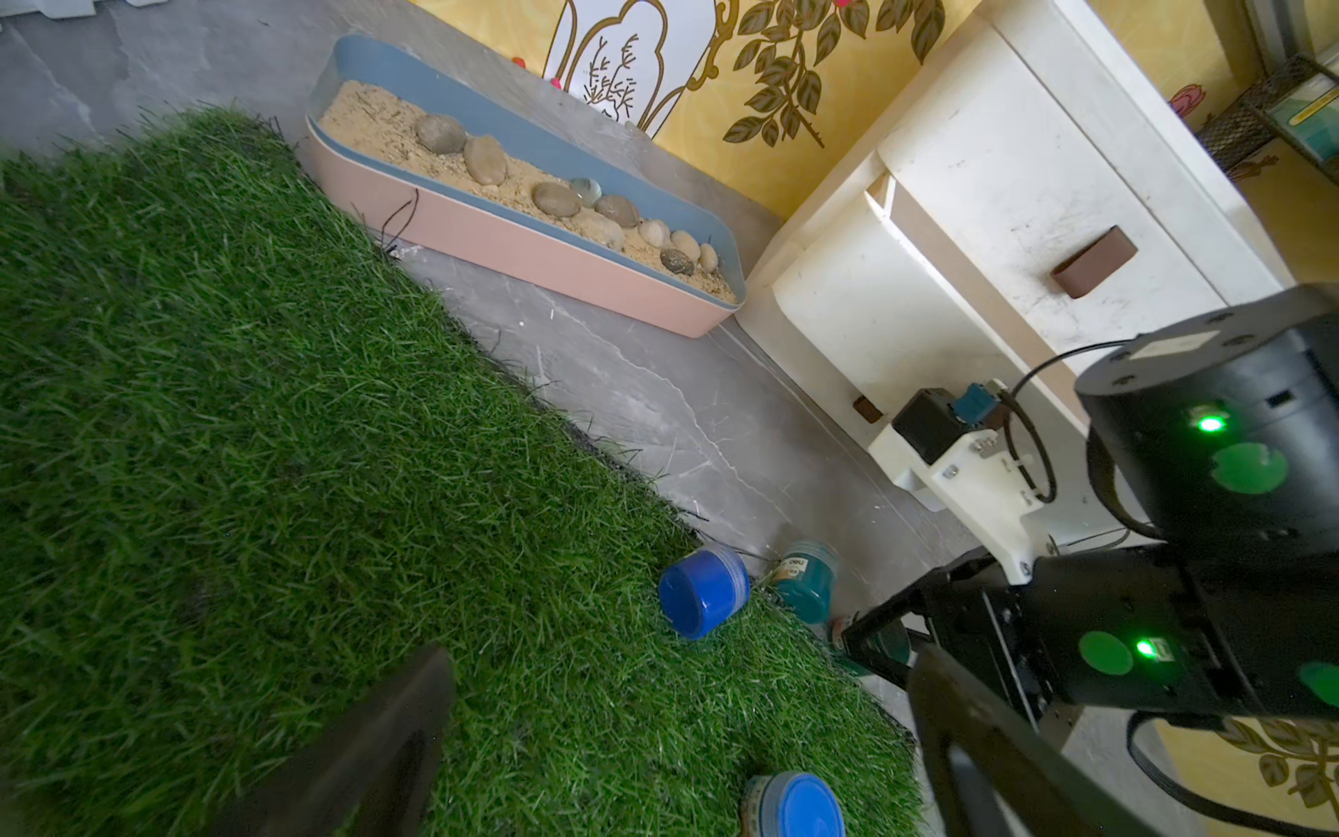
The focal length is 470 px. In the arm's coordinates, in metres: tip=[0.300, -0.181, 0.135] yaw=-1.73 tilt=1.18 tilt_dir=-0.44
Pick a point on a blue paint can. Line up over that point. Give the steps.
Blue paint can: at (704, 585)
Going straight down, the gripper lands at: (499, 714)
Error right in the picture ≈ 0.075 m
Error up in the picture ≈ 0.049 m
Picture right, in the arm's axes = (cos(yaw), sin(yaw)) = (cos(-1.73), sin(-1.73)) = (-0.159, -0.987)
Picture up, in the arm's axes = (-sin(yaw), cos(yaw)) = (0.987, -0.159)
Move = error right × picture right + error up × picture up = 0.075 × (-0.159, -0.987) + 0.049 × (0.987, -0.159) = (0.036, -0.082) m
Goal = tip + move = (0.300, -0.181) + (0.036, -0.082) = (0.336, -0.263) m
Distance to move = √(0.036² + (-0.082)²) = 0.090 m
Lined up before the move (within 0.02 m)? 0.090 ≥ 0.02, so no
